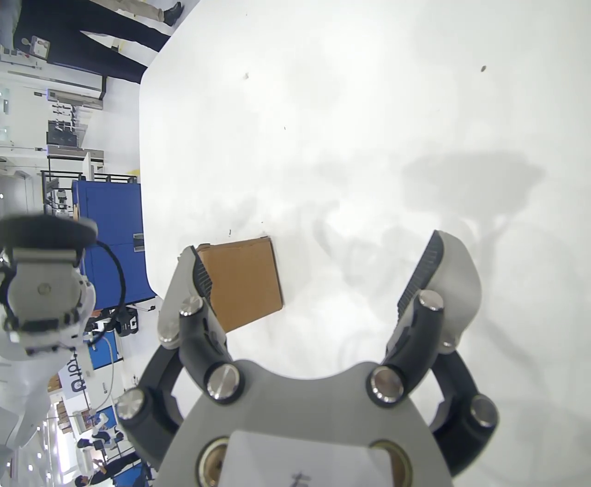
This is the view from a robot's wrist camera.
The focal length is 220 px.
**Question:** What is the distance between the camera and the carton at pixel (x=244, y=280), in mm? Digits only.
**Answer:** 225

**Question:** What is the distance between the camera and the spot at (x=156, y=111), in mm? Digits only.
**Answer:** 505

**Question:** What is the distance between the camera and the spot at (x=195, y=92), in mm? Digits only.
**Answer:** 370

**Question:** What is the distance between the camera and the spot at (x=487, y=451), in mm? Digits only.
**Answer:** 137

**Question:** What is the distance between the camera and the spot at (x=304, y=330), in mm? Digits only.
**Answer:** 237

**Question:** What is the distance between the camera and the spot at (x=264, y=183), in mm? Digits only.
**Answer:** 264

